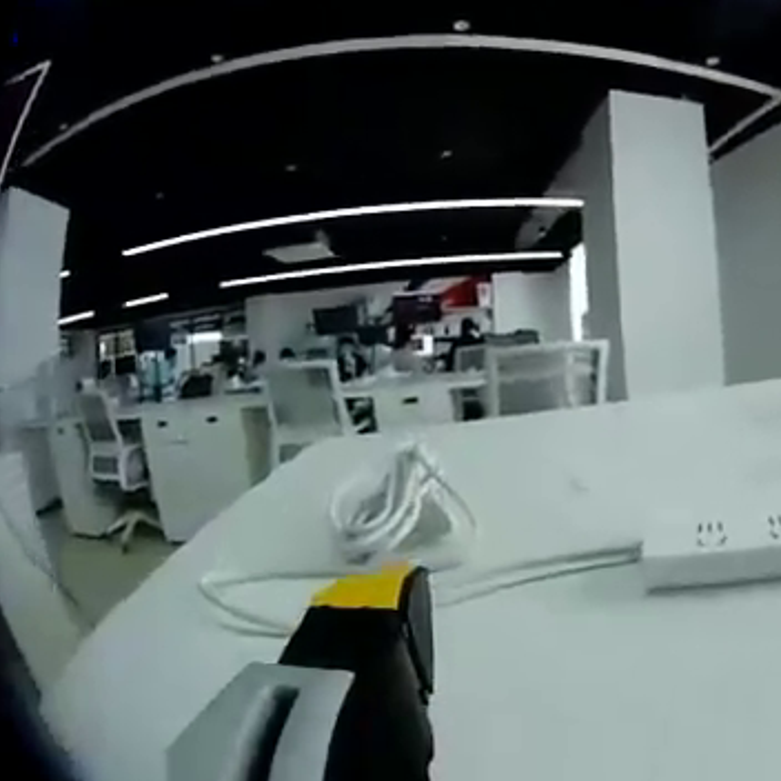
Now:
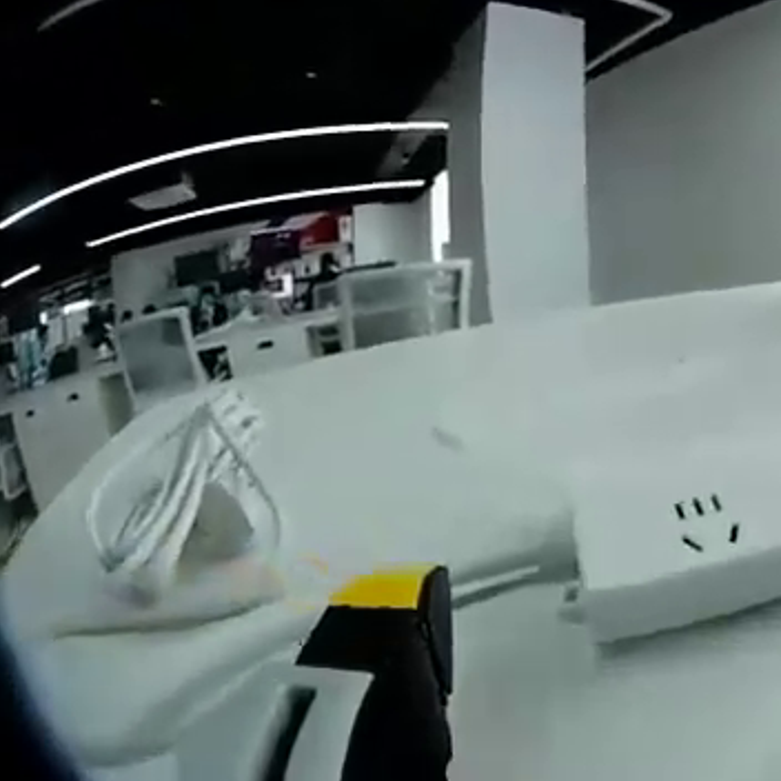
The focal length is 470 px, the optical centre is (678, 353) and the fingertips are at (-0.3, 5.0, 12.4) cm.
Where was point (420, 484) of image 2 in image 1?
[561, 511]
